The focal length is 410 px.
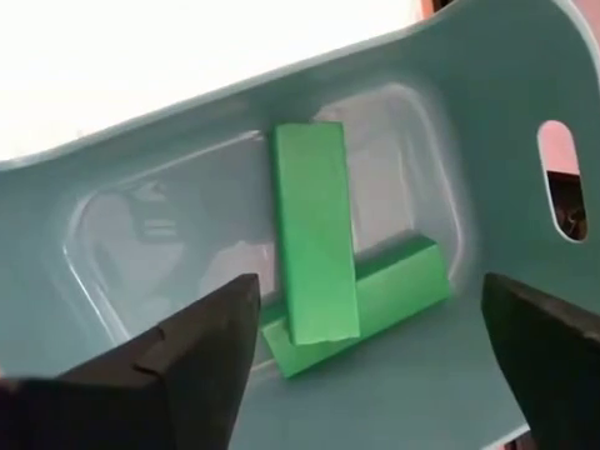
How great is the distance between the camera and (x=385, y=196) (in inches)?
7.72

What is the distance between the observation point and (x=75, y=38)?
16.3cm

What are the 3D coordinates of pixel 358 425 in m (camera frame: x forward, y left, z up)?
(0.159, -0.023, -0.079)

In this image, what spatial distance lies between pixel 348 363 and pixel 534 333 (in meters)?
0.124

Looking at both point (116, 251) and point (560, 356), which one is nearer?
point (560, 356)

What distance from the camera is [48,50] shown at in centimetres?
16.3

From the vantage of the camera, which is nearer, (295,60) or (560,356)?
(560,356)

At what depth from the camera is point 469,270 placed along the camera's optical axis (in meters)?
0.201

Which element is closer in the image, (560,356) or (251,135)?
(560,356)

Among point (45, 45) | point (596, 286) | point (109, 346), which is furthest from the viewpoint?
point (109, 346)

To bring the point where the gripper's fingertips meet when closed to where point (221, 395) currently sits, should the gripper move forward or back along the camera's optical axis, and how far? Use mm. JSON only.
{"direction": "back", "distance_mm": 25}

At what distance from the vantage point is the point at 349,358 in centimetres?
19.5

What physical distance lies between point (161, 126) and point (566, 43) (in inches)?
5.31

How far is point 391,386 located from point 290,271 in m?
0.065

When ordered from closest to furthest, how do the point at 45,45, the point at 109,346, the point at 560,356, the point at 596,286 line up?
1. the point at 560,356
2. the point at 596,286
3. the point at 45,45
4. the point at 109,346

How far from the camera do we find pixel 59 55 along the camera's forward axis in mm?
164

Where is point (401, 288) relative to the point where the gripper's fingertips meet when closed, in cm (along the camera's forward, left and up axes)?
(8.4, -3.1, -1.1)

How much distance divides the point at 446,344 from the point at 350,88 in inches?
4.83

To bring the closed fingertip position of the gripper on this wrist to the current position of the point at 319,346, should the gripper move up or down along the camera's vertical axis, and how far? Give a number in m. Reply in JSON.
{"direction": "down", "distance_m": 0.039}

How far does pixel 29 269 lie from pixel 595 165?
0.212m

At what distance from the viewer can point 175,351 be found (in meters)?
0.067

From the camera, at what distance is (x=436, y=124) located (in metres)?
0.189

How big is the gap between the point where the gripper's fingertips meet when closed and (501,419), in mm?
80

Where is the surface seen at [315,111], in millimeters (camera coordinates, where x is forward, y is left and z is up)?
(183, -7, 51)

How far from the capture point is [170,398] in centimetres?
6.4

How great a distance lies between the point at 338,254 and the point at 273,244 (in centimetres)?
3.5

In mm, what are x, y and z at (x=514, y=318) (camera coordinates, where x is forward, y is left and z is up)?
(86, -47, -20)
